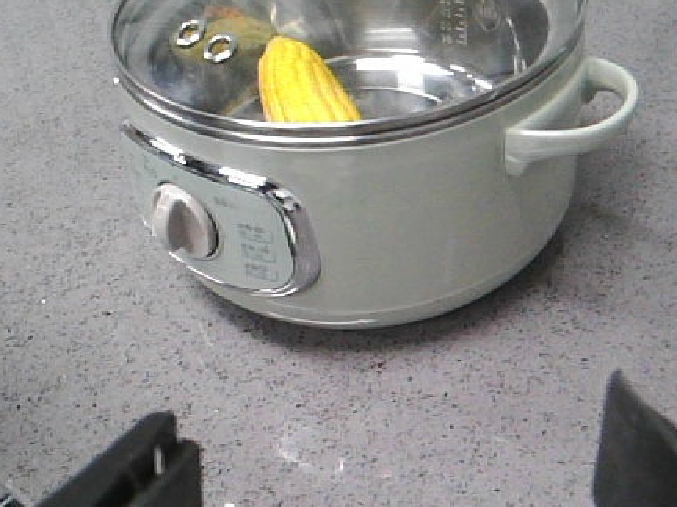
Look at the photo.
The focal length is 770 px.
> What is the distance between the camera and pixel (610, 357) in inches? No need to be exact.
15
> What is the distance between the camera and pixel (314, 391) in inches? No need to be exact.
15
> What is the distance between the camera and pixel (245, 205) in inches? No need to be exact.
13
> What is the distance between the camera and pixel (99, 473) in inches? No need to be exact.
4
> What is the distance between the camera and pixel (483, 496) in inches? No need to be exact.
13
